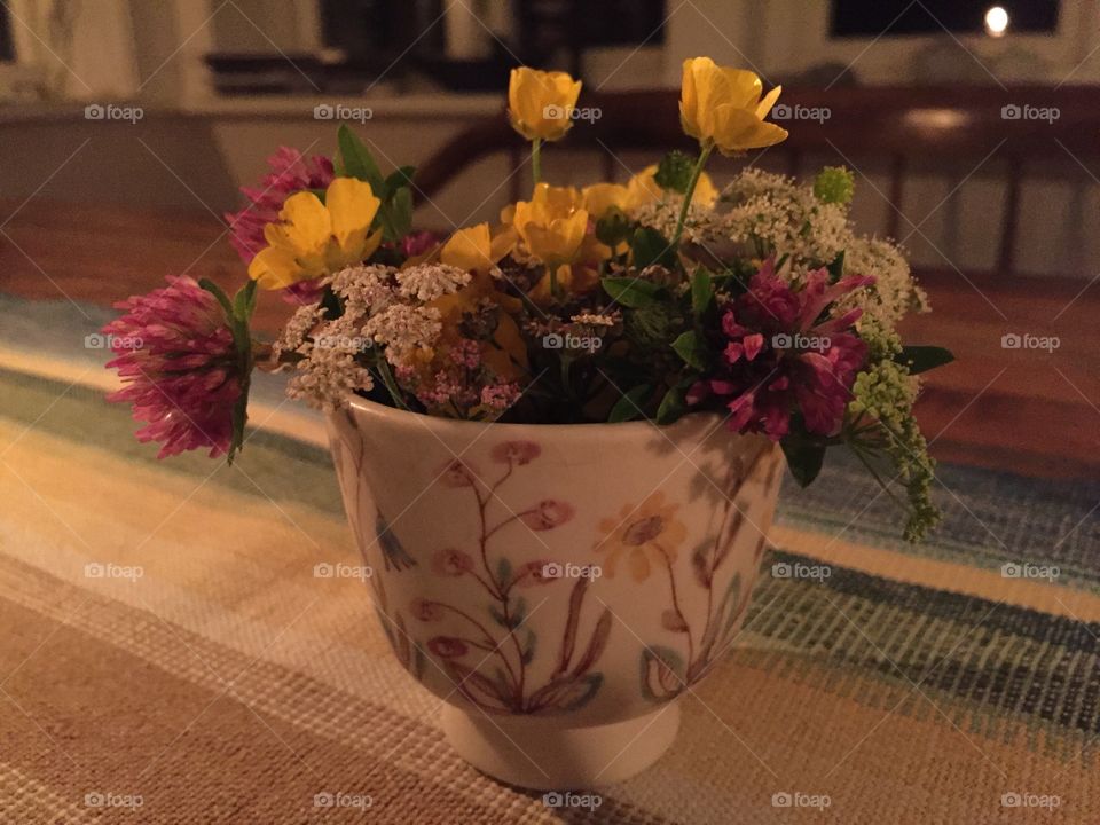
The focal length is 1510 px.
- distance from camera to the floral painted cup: 26.1 cm
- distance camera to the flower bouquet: 27.0 cm
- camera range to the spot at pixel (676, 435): 25.4 cm
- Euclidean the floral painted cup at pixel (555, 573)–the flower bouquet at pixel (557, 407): 3.0 cm
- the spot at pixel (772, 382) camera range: 24.9 cm
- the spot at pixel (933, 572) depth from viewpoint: 35.4 cm
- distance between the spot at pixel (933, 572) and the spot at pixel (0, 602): 21.5 cm
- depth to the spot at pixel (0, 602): 34.4 cm
